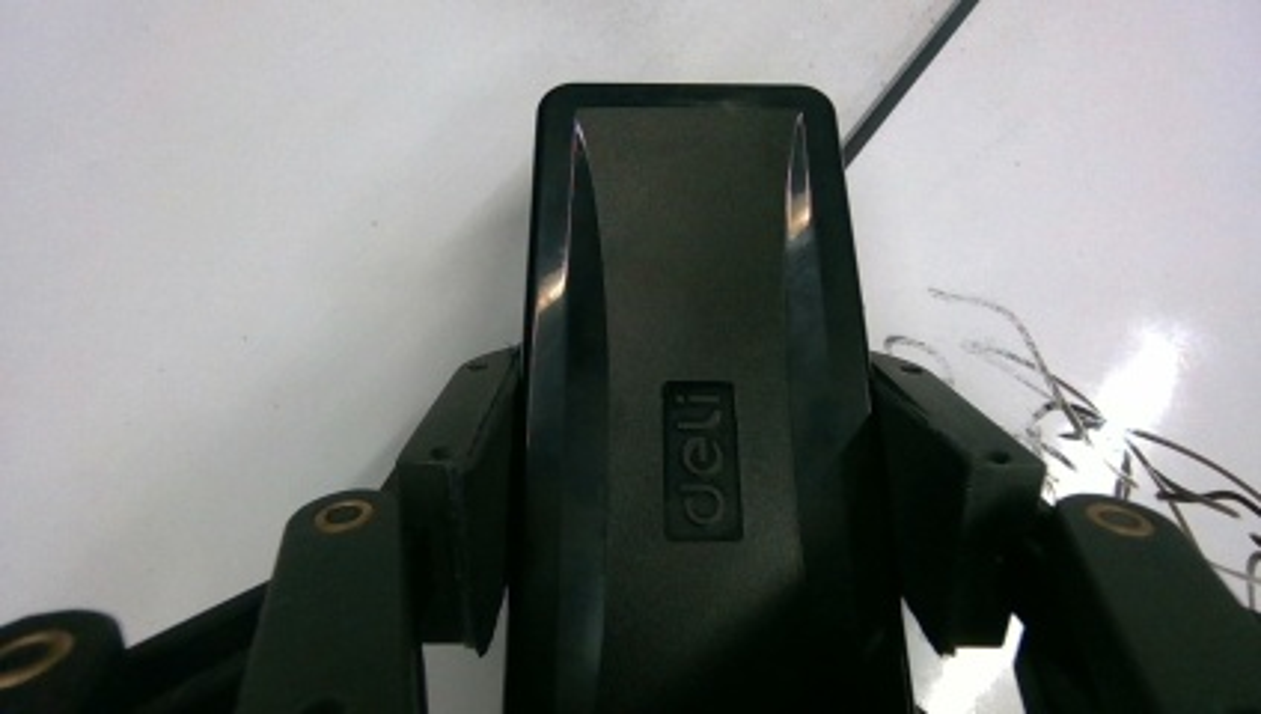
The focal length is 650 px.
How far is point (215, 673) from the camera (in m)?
0.06
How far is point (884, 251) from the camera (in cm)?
13.1
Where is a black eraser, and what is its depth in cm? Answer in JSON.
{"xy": [691, 432], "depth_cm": 8.0}
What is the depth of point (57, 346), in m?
0.14
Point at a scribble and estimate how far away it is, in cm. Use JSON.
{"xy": [1087, 415], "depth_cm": 11.9}
